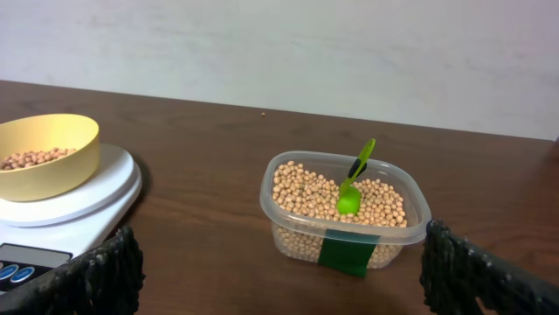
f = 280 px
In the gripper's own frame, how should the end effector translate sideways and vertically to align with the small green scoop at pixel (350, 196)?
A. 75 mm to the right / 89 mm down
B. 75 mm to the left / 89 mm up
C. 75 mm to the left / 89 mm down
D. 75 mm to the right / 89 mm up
A
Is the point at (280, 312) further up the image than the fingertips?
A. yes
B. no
B
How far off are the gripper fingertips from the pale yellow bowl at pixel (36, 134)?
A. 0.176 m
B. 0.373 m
B
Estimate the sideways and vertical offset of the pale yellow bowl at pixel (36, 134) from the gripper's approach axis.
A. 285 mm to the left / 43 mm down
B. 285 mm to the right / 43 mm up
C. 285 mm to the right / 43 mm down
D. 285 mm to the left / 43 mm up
A
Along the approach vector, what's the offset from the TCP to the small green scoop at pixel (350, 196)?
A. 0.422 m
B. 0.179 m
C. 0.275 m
B
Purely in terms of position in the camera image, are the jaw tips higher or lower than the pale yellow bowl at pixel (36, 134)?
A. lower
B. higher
A
